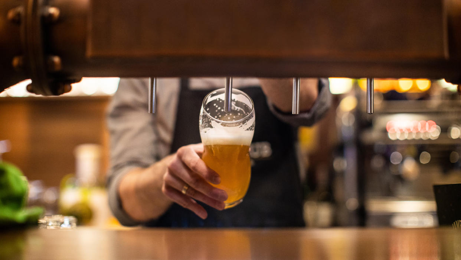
Taking depth into account, what's the distance between the beer glass at pixel [228, 141] and the spot at [261, 182]?
About 42.0 centimeters.

How far into the scene is the black apron at pixel [265, 178], counting from the camera?
About 130.6 centimeters.

Depth of the gray shirt at pixel [160, 126] from the viewer?
About 128.5 centimeters.

Compute the depth of the stainless steel tap nozzle at pixel [152, 94] in camera coordinates.
About 80.4 centimeters.

Now determine: the beer glass at pixel [228, 141] or the spot at [168, 17], which is farther from the camera?
The beer glass at pixel [228, 141].

the depth at the spot at [261, 182]?
About 130.1 centimeters.

